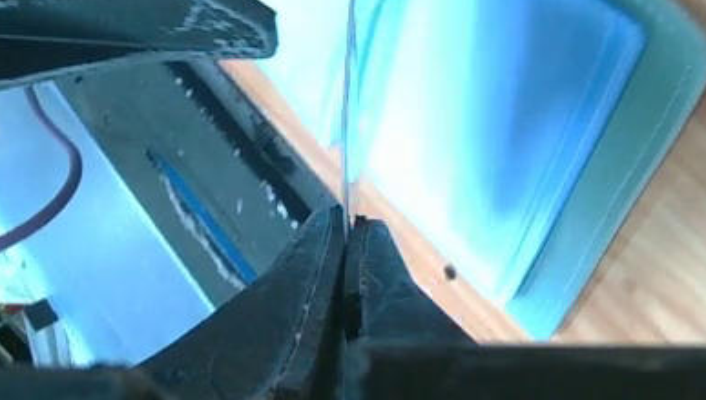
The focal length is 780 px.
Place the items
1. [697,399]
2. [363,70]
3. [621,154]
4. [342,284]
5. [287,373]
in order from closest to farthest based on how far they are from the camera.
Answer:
[697,399], [287,373], [342,284], [621,154], [363,70]

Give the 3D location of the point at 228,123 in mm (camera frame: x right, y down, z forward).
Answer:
(-52, -33, 332)

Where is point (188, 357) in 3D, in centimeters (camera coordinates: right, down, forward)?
(-1.7, 1.6, 8.1)

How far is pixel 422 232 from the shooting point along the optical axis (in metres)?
0.235

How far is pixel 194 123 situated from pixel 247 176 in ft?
0.133

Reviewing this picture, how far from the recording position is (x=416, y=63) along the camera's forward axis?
0.651ft

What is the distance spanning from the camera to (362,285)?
10.5 centimetres

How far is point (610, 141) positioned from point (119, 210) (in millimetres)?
374

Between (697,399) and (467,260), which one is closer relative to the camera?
(697,399)

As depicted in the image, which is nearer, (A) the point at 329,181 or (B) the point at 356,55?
(B) the point at 356,55

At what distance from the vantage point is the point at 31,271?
2.691ft

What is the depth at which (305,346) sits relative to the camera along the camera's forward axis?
3.39 inches

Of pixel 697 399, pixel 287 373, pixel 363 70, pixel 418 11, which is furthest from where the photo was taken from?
pixel 363 70

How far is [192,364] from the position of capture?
0.079 metres

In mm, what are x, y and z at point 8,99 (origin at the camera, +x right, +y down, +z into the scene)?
(-262, -77, 599)

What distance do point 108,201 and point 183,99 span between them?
0.557 ft

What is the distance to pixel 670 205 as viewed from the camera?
0.537 ft

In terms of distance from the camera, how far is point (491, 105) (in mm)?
182

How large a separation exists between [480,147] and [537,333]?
5.5cm

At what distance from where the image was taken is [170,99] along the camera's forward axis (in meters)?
0.354

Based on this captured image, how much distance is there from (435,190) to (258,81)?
0.319 ft

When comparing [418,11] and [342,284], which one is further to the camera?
[418,11]

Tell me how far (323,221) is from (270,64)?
5.16 inches
